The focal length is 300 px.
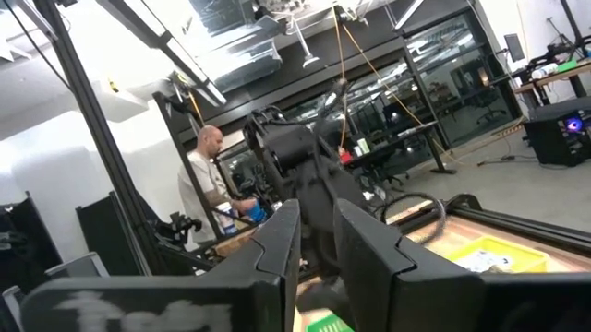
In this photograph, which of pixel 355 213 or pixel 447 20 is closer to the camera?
pixel 355 213

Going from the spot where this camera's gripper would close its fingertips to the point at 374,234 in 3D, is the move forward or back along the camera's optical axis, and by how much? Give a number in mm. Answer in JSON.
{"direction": "back", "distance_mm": 31}

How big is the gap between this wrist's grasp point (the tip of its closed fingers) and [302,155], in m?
0.277

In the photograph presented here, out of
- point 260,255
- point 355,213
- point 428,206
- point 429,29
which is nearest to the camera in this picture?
point 260,255

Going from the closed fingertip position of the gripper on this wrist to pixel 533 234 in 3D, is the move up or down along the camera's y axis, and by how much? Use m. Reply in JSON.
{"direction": "down", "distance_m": 0.102}

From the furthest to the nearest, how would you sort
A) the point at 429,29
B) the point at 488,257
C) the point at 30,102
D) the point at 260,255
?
the point at 429,29
the point at 30,102
the point at 488,257
the point at 260,255

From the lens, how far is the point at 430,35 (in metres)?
4.541

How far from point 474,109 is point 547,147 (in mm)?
1688

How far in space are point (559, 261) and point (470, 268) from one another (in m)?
0.157

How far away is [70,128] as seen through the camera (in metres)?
3.405

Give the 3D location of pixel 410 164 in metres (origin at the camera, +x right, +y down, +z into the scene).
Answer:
(1.816, 0.001, 4.686)

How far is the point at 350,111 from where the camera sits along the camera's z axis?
4540 mm

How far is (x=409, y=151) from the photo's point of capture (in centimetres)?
466.7

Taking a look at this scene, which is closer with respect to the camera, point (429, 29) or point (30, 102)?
point (30, 102)

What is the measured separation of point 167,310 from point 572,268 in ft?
1.835

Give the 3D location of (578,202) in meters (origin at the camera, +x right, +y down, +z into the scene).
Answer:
(2.057, 0.275, 2.152)

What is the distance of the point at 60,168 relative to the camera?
3379 millimetres

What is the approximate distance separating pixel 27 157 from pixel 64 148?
399 millimetres

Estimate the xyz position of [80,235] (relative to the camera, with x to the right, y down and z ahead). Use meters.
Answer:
(-2.424, 0.810, 3.386)

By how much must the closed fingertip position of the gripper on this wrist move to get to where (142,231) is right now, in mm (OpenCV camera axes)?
(-387, 147, 634)

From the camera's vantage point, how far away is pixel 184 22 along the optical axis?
2.930m

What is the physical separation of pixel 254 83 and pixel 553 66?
11.537 ft

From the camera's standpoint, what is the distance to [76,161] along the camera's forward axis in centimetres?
339.9

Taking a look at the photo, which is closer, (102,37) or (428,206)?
(428,206)

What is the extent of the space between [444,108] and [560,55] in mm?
1514

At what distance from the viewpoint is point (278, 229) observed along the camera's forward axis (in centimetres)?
8.3

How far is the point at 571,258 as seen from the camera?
0.428m
